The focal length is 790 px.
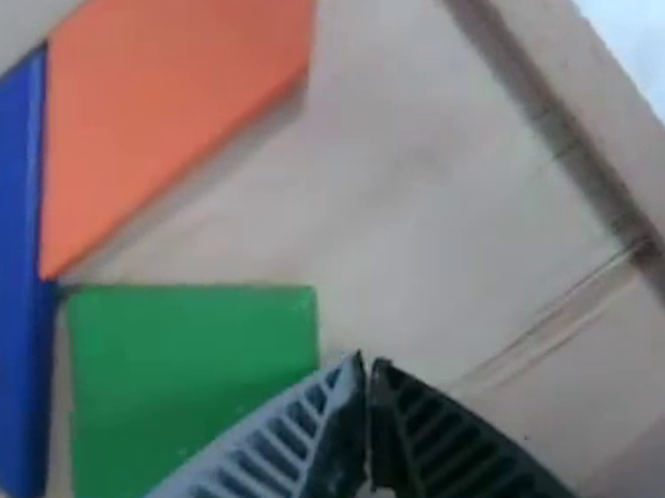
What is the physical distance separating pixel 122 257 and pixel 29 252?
1.3 centimetres

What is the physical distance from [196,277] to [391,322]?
0.031 meters

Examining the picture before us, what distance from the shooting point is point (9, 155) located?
11.9cm

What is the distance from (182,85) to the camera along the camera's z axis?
0.116 meters

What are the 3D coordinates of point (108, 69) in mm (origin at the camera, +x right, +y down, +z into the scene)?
(-31, -25, 116)

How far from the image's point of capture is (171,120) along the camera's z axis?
0.117 meters

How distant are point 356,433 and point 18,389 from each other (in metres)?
0.051

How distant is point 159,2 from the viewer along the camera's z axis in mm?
115

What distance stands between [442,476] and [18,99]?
0.079 m

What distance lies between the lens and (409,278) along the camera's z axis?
12.6 cm

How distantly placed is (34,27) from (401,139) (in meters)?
0.055

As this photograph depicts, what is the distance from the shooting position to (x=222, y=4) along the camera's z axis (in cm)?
11.4

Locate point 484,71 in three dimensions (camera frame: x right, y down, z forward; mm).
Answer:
(23, -27, 121)

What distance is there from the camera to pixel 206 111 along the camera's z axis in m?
0.116

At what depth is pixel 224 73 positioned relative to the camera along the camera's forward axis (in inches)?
4.54

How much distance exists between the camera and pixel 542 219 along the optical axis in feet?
0.403

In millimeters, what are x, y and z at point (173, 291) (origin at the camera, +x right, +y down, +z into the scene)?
(-24, 6, 122)

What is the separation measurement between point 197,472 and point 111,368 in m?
0.029
